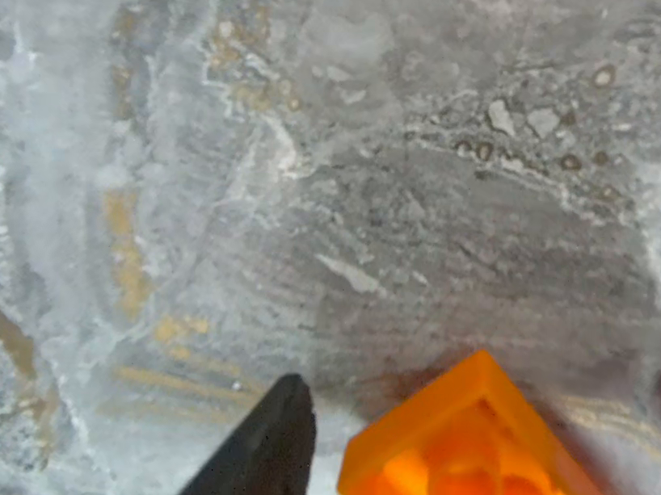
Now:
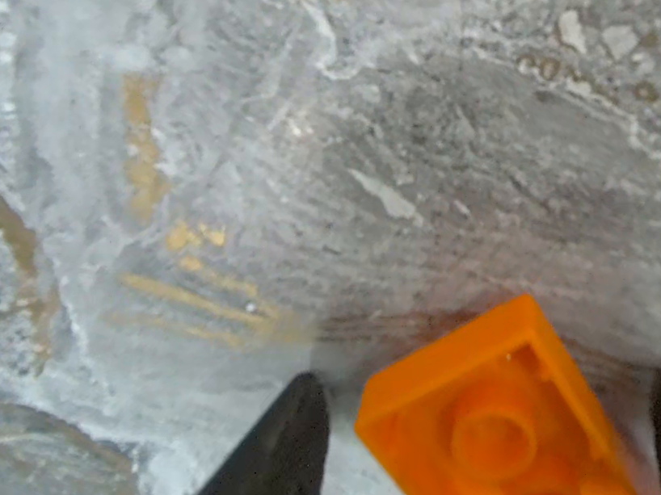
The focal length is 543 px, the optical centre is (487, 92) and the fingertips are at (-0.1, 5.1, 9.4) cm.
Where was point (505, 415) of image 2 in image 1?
[471, 462]
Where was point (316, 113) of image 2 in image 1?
[281, 208]
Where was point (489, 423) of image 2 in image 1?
[458, 471]
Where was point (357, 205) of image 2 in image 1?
[326, 285]
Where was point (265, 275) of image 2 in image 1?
[247, 355]
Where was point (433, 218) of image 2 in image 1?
[395, 289]
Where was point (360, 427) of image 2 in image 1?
[343, 486]
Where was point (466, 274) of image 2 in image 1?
[429, 335]
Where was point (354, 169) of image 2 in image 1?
[320, 253]
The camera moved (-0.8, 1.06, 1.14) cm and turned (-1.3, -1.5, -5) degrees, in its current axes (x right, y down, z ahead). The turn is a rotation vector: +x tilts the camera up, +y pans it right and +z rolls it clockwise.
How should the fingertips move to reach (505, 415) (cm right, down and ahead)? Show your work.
Same point in image 1: (471, 462)
Lens distortion: small, but non-square pixels can throw off triangulation
Depth ~ 8.3 cm
Right of the camera ~ 0.3 cm
Down from the camera ~ 4.6 cm
From the fingertips = (right, down, depth) - fingertips = (0.3, 4.6, 8.3) - (-0.1, 5.1, 9.4) = (0.4, -0.5, -1.1) cm
Between the fingers? yes
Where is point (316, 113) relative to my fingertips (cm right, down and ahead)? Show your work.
Same point in image 1: (281, 208)
Lens distortion: small, but non-square pixels can throw off triangulation
Depth ~ 8.4 cm
Right of the camera = (x - centre x) * depth / focal length = (316 - 487) * 8.4 / 543 = -2.6 cm
Down from the camera = (y - centre y) * depth / focal length = (113 - 92) * 8.4 / 543 = 0.3 cm
From the fingertips = (right, down, depth) - fingertips = (-2.6, 0.3, 8.4) - (-0.1, 5.1, 9.4) = (-2.5, -4.8, -1.0) cm
Between the fingers? no
